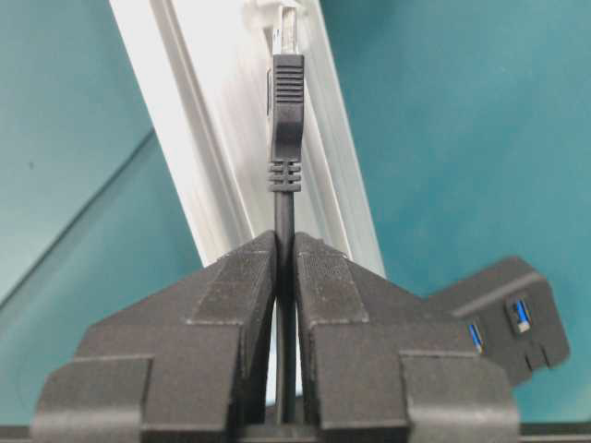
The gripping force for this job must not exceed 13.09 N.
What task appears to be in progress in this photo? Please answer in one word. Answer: Plugging
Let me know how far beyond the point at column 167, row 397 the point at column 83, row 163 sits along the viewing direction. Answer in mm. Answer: 142
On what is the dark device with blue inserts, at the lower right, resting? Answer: On the teal surface
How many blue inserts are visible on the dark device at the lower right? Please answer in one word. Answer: Two
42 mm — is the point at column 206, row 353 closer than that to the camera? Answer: No.
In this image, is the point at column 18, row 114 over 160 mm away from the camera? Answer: Yes.
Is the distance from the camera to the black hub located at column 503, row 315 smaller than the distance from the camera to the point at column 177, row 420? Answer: No.
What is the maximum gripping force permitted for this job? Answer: 13.09 N
